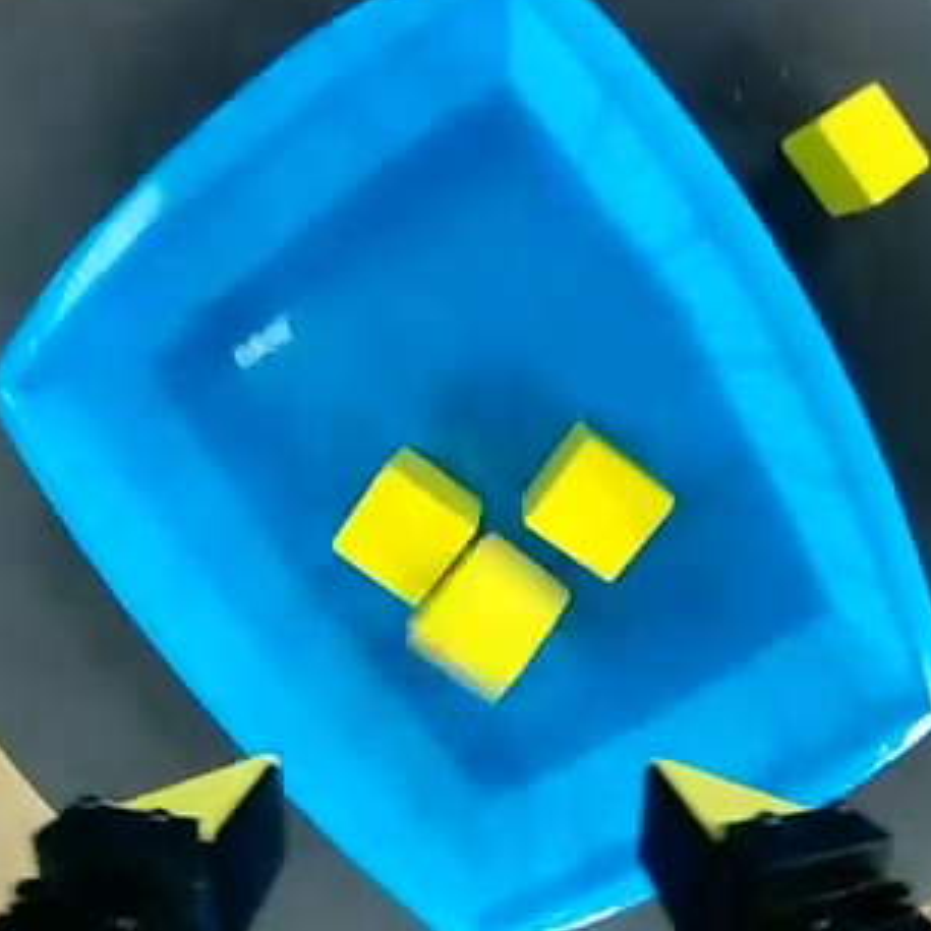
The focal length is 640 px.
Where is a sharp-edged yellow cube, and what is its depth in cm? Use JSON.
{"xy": [496, 608], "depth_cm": 17.4}
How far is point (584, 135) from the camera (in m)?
0.142
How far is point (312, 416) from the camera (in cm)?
19.7
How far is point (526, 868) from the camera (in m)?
0.200
